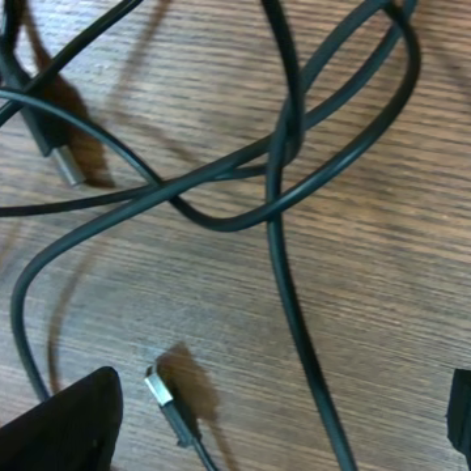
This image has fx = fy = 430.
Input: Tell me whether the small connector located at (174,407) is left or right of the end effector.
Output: Going by the photo, left.
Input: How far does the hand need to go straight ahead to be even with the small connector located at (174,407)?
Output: Looks like 1.6 inches.
